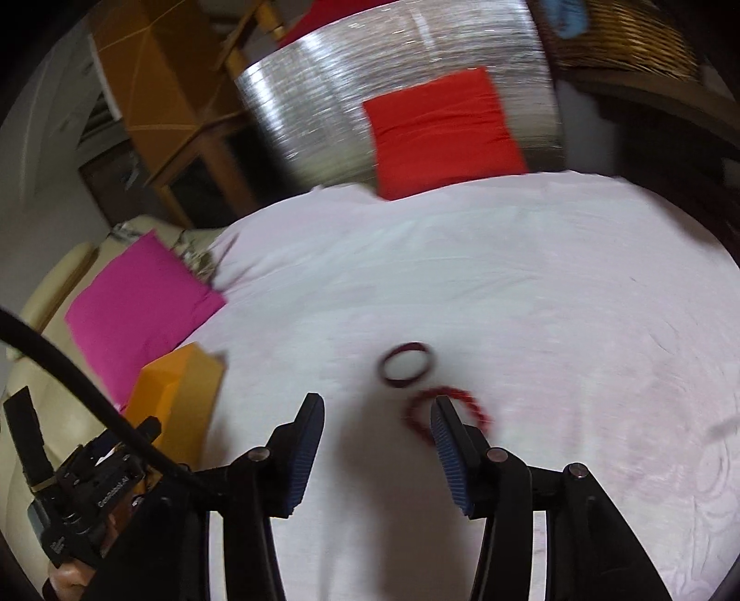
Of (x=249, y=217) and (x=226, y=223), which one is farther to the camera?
(x=226, y=223)

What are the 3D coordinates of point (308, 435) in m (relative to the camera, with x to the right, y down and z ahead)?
(-0.024, 0.039, 0.095)

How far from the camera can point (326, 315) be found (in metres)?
0.370

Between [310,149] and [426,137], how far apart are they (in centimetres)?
46.4

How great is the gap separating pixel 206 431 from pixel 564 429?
0.389 meters

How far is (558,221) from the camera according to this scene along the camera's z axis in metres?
0.333

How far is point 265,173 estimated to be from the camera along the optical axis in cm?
90.6

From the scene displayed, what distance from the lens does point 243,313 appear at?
0.494 metres

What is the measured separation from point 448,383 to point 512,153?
661mm

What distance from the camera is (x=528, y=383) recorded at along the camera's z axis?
8.12 inches

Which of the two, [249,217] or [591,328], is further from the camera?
[249,217]

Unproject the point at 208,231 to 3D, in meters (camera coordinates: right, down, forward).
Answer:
(-0.616, -0.351, 0.883)

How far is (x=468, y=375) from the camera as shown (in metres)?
0.234

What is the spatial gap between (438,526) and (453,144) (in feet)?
2.514

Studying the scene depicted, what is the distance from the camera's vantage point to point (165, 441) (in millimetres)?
240

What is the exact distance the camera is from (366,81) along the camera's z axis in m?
0.647

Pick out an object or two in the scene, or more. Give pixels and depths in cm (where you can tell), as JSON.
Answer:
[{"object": "box", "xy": [185, 384], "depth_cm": 29.6}, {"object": "red bracelet", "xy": [460, 396]}, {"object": "dark bangle", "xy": [406, 365]}]

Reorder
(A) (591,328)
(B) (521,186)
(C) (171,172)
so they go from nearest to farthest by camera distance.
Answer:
(A) (591,328)
(B) (521,186)
(C) (171,172)
